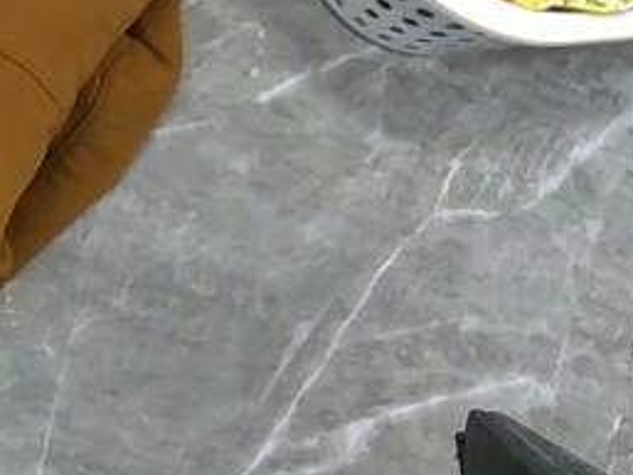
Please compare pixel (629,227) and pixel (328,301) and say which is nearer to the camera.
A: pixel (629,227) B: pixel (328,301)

B

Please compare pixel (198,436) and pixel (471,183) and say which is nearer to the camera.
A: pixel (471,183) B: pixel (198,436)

B

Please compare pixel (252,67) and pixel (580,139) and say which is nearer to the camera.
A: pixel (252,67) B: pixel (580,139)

A

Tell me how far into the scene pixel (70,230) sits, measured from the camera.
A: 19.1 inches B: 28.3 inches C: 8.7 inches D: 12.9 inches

D

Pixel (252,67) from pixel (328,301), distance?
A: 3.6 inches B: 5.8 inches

A

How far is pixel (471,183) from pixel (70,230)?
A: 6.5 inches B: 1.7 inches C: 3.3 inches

A

